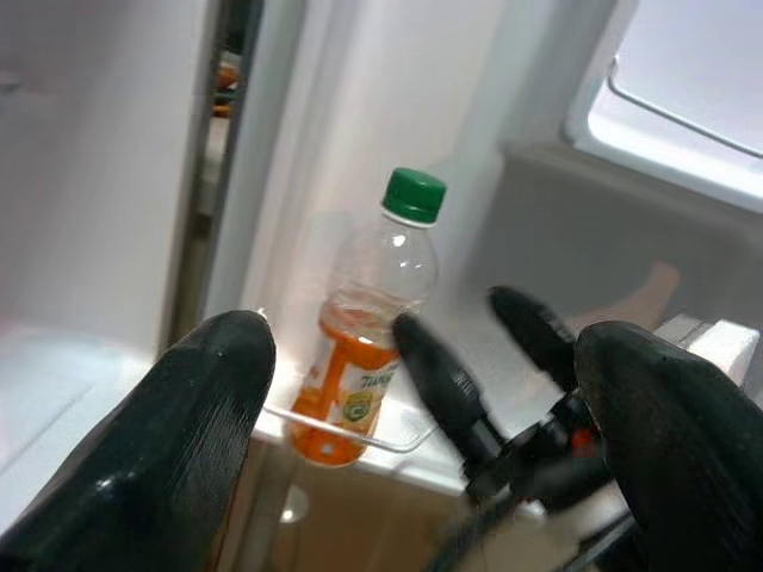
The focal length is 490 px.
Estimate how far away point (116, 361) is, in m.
0.362
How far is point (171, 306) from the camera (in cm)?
36.5
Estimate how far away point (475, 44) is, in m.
0.291
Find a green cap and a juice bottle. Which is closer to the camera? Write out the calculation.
Green cap: at (414, 196), depth ≈ 24.0 cm
Juice bottle: at (385, 268), depth ≈ 27.8 cm
Depths: 24.0 < 27.8
Closer to the camera: green cap
